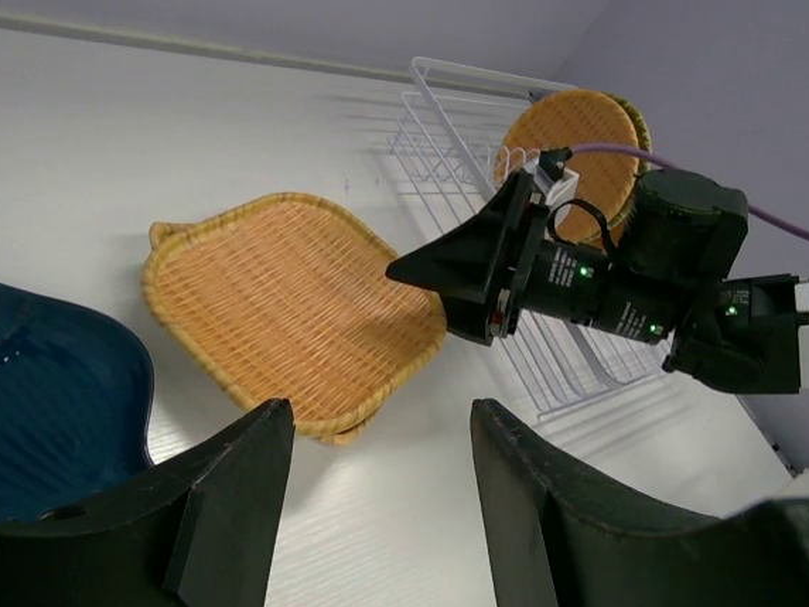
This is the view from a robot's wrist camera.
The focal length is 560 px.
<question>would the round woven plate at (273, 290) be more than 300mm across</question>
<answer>No</answer>
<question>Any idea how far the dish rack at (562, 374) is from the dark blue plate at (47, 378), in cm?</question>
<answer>47.7cm</answer>
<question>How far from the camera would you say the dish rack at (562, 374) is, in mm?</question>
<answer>607mm</answer>
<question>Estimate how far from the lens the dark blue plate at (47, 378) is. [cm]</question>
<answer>34.8cm</answer>
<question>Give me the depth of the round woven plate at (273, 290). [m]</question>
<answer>0.416m</answer>
